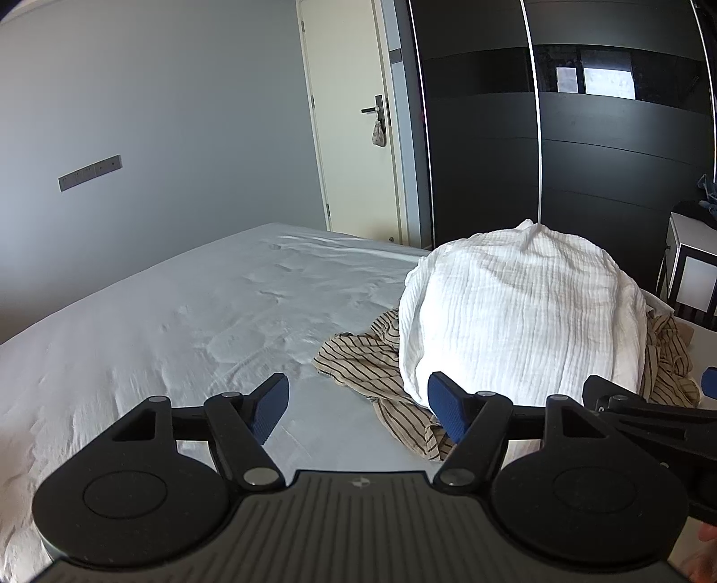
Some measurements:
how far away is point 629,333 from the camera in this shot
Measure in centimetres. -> 29.3 cm
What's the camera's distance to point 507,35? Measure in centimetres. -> 115.6 cm
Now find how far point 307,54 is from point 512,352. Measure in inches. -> 107.1 in
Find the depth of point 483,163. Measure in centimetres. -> 164.2 cm
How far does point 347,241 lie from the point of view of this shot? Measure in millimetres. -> 1130 mm
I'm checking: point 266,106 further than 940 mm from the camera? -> yes
